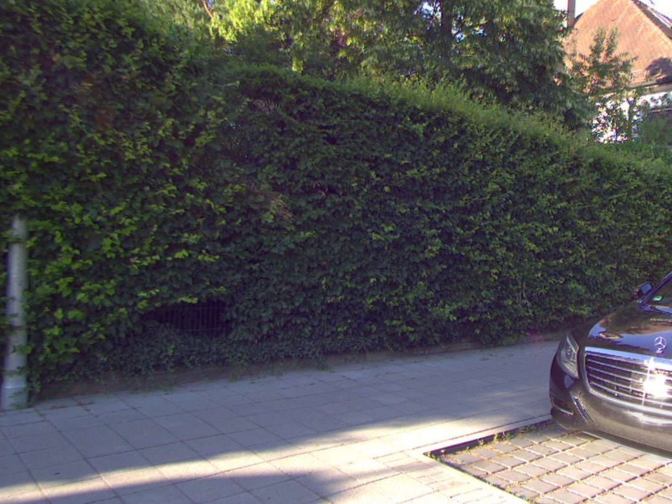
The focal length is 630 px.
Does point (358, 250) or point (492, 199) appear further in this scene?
point (492, 199)

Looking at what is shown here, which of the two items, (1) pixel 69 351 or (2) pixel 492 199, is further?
(2) pixel 492 199

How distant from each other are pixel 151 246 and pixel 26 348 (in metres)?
1.19

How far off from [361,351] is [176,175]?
2839 mm

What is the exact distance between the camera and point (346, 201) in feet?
21.4

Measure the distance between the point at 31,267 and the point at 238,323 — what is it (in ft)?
6.21

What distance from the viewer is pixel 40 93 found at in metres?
4.87

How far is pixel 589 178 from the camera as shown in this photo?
8.85m

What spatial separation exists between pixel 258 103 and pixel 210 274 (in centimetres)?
163

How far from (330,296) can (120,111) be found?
2.64 m

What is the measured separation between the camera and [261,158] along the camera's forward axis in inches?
237

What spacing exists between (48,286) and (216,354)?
5.34ft

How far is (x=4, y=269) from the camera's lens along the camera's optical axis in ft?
16.5

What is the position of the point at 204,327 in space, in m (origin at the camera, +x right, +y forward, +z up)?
(-1.24, 6.15, -0.70)

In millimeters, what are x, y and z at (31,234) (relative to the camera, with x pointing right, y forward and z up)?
(-2269, 4940, 125)

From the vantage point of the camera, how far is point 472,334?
816 centimetres

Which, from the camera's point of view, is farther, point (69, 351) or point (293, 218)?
point (293, 218)

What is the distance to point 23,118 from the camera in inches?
192

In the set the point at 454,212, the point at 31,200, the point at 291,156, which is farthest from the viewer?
the point at 454,212

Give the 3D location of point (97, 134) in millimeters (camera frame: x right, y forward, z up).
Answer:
(-1854, 5114, 886)

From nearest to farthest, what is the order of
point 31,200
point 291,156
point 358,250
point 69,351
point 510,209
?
point 31,200, point 69,351, point 291,156, point 358,250, point 510,209

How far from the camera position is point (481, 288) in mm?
7947

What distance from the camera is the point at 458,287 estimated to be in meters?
7.73
